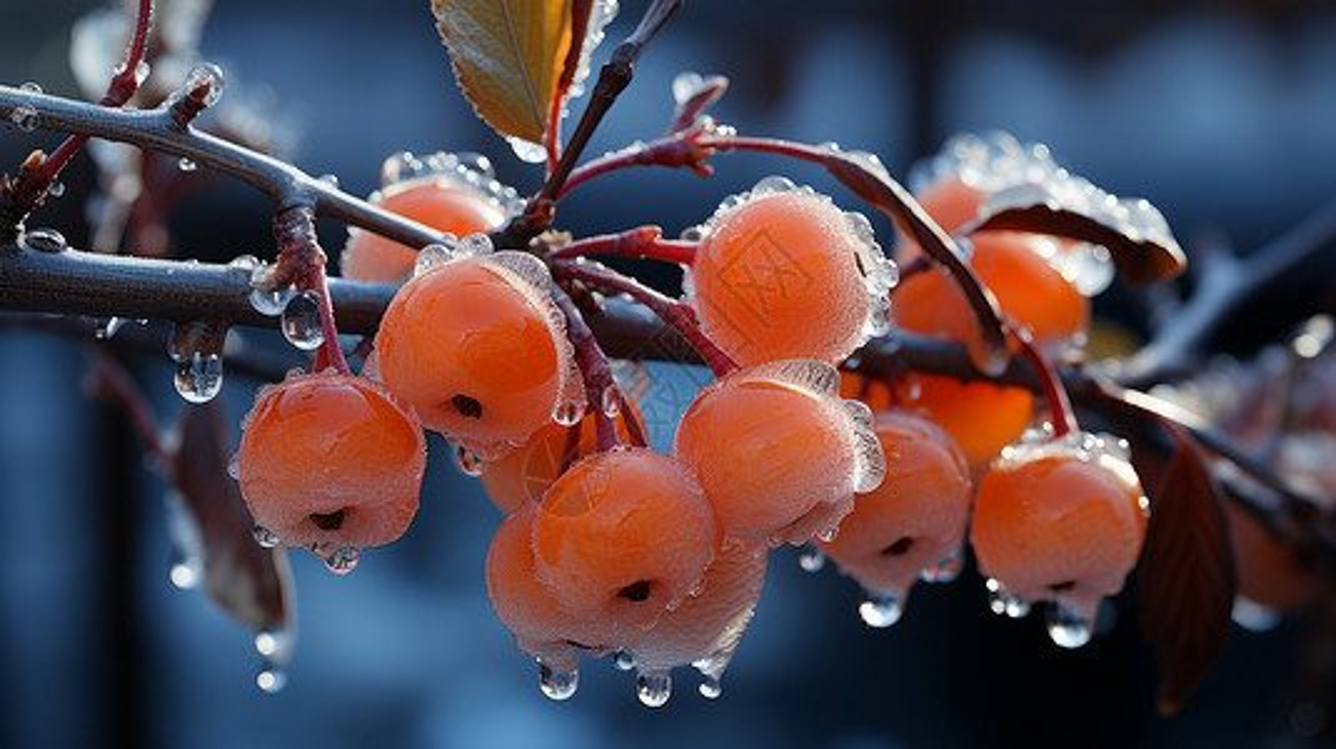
What depth would a depth sensor at the camera report for the fruit stem @ (653, 303)? -> ~15.6 cm.
What depth would a depth sensor at the camera report for the frozen crabapple @ (905, 515)? -> ~16.8 cm.
What depth would a depth sensor at the camera report for the dark red stem @ (630, 245)? -> ~15.7 cm.
What depth would a depth sensor at the camera report for the point at (1117, 498)? -> ~17.3 cm.
